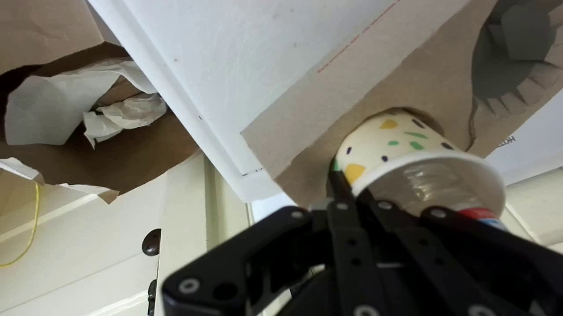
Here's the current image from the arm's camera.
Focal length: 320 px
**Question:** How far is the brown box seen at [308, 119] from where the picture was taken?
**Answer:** 184 millimeters

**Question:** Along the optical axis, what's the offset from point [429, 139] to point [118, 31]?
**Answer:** 82 millimeters

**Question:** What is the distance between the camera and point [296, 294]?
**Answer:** 86 millimeters

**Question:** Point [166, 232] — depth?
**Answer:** 546 millimeters

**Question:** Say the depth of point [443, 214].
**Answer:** 118 millimeters

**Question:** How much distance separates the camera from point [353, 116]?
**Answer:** 173 millimeters

